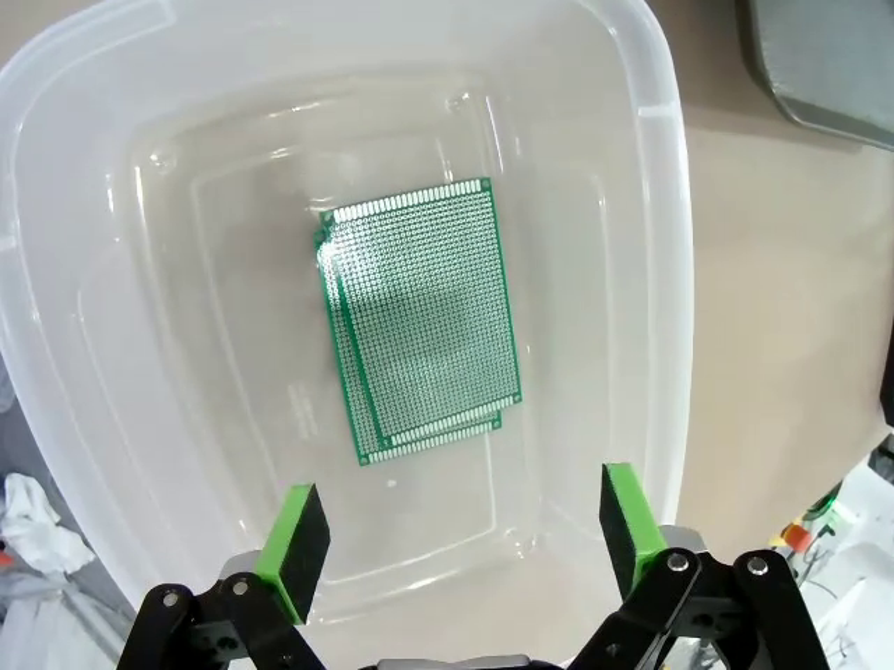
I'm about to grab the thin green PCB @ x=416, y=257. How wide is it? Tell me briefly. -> Probably around 79 mm.
